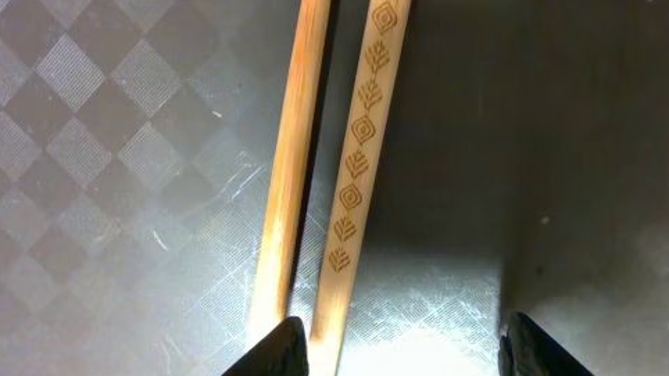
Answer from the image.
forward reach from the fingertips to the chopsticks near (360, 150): 21 mm
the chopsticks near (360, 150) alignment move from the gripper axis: 8 mm left and 38 mm up
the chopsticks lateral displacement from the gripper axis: 8 mm left
